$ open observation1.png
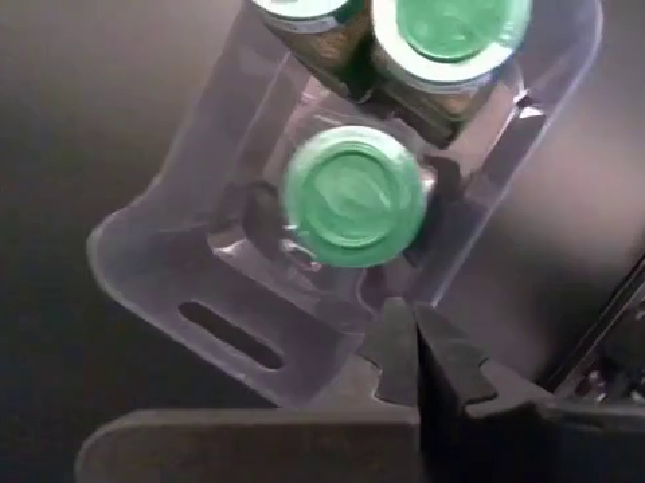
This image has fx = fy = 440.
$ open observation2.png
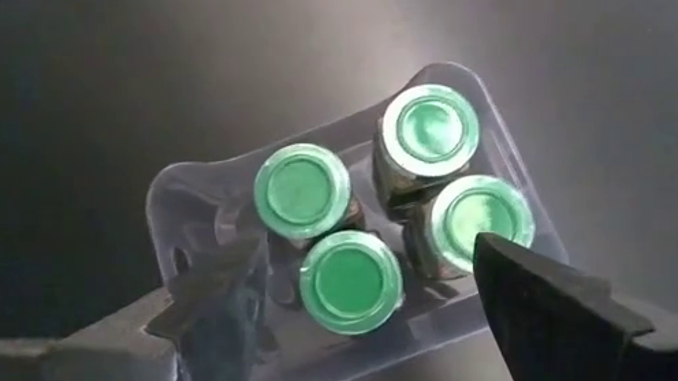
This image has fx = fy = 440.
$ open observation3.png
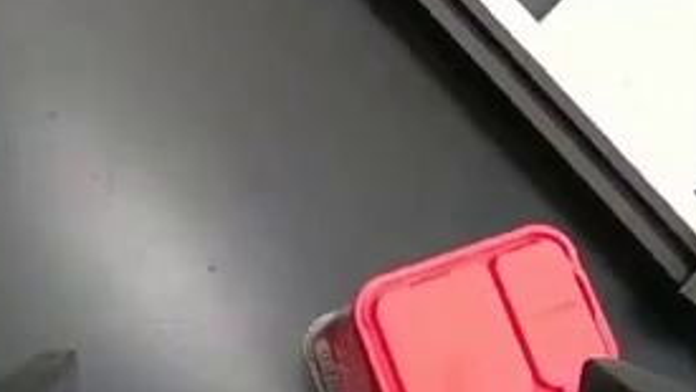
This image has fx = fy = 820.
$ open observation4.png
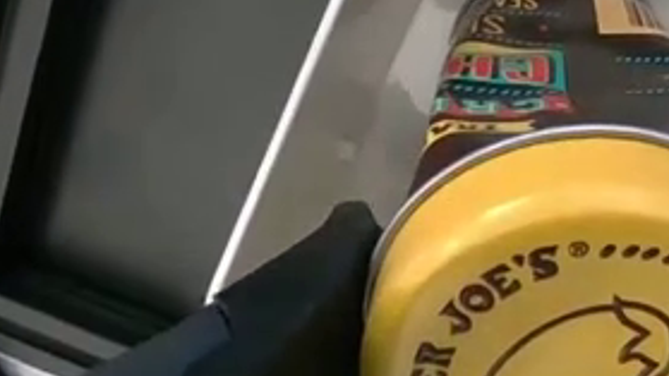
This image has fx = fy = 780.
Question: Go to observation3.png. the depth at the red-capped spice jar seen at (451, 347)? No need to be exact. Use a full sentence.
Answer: The photo places the red-capped spice jar seen at (451, 347) at a depth of 0.21 meters.

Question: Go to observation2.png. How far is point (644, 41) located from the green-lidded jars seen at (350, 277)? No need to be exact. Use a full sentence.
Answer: Between point (644, 41) and the green-lidded jars seen at (350, 277), the distance is 0.29 meters.

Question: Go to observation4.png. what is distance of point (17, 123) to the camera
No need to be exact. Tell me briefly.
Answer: The camera is separated from point (17, 123) by 0.24 meters.

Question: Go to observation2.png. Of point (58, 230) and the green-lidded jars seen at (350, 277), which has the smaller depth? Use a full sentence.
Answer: Of point (58, 230) and the green-lidded jars seen at (350, 277), the camera is closer to the green-lidded jars seen at (350, 277).

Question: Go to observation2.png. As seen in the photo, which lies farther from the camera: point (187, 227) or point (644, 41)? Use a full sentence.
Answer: Given point (187, 227) and point (644, 41), the farther one from the lens is point (644, 41).

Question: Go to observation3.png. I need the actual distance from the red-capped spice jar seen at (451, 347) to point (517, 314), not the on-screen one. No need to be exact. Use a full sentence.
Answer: The red-capped spice jar seen at (451, 347) and point (517, 314) are 0.02 meters apart.

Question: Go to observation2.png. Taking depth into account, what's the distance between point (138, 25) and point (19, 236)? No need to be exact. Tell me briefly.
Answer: distance from point (138, 25) to point (19, 236) is roughly 0.19 meters

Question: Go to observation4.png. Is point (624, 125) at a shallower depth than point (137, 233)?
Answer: yes

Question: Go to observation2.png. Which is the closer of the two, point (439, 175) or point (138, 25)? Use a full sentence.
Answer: Between point (138, 25) and point (439, 175), the nearer to the camera turns out to be point (439, 175).

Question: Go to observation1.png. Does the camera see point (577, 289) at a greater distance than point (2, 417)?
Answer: no

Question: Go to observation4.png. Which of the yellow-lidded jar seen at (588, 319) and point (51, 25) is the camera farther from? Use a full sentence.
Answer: Comparing point (51, 25) and the yellow-lidded jar seen at (588, 319), the more distant object is point (51, 25).

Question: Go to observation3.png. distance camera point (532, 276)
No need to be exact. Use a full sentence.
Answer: The estimated depth of point (532, 276) from the camera is 0.22 meters.

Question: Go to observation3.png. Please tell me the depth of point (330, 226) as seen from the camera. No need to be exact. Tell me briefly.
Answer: The camera is separated from point (330, 226) by 0.30 meters.

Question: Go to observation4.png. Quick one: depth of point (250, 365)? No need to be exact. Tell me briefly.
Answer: From the lens, point (250, 365) is about 0.07 meters away.

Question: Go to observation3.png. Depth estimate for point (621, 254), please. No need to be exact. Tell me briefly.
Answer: The distance from the camera to point (621, 254) is 0.33 meters.

